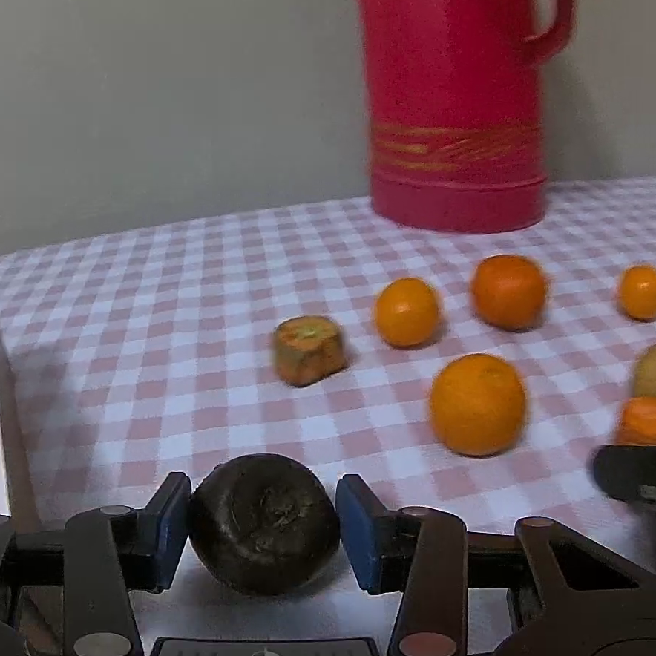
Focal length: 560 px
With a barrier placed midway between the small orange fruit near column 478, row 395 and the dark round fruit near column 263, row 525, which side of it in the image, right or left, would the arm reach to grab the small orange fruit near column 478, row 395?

right

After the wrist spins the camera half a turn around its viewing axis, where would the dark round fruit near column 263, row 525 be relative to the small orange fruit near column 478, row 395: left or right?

right

